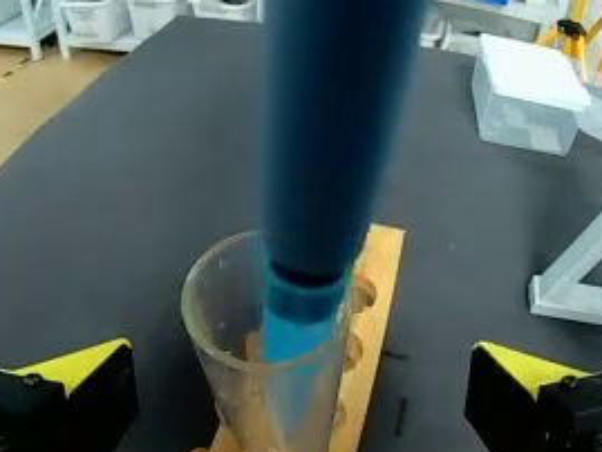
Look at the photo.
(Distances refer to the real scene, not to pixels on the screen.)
Pixel (569, 95) and pixel (242, 215) sit about 32.6 cm from each other.
Straight-line distance, pixel (598, 350) to pixel (504, 61): 30.0 cm.
Looking through the camera, pixel (256, 7) is about 181.9 cm away.
From the lens, pixel (598, 350) is about 27.1 cm away.
Of pixel (464, 424) and pixel (242, 215), the one sitting further away is pixel (242, 215).
